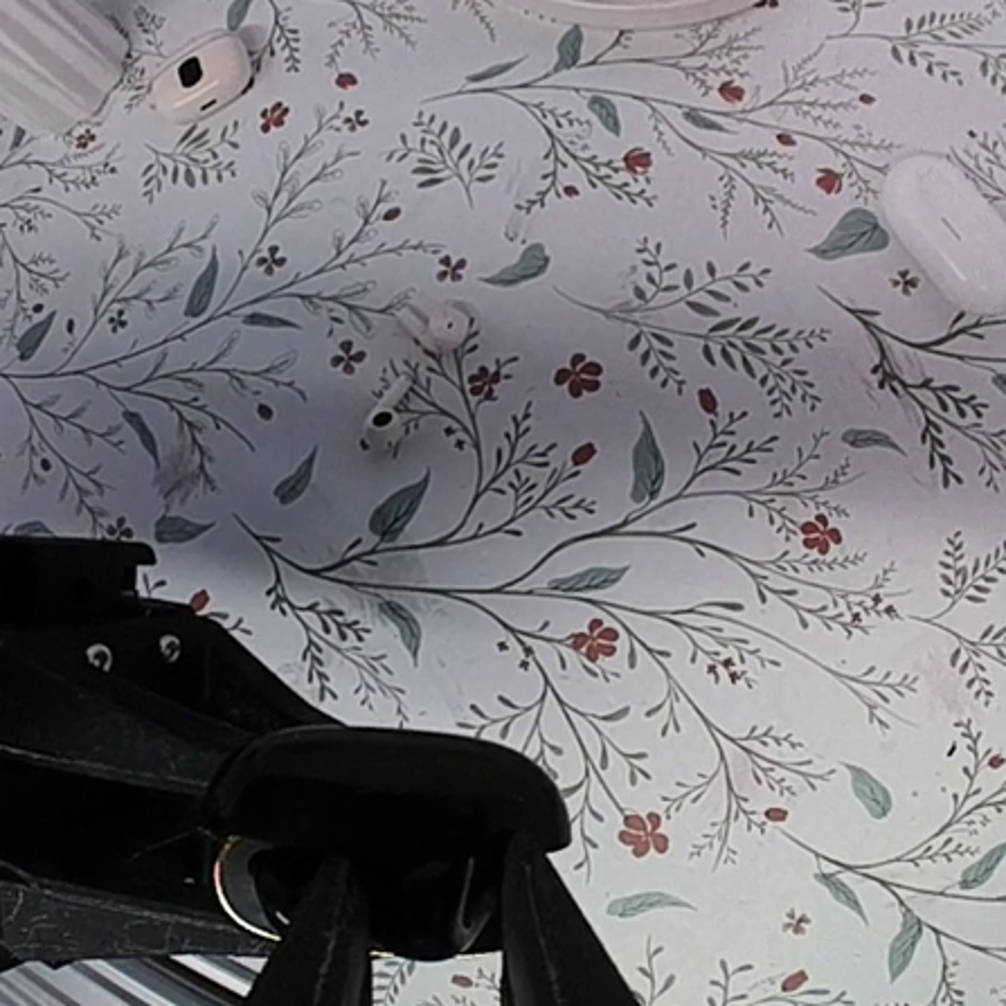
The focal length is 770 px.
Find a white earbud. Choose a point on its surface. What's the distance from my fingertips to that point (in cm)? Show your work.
Where the fingertips would meet: at (433, 883), depth ≈ 9.3 cm
White earbud: at (383, 433), depth ≈ 29.0 cm
Forward = object depth - fingertip depth = 29.0 - 9.3 = 19.7 cm
Right of the fingertips ≈ -1.6 cm
Down from the fingertips ≈ -7.4 cm
Straight-line distance = sqrt(forward^2 + right^2 + down^2) = sqrt(19.7^2 + (-1.6)^2 + (-7.4)^2) = 21.1 cm
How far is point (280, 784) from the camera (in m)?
0.099
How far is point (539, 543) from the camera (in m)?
0.274
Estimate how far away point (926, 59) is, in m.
0.244
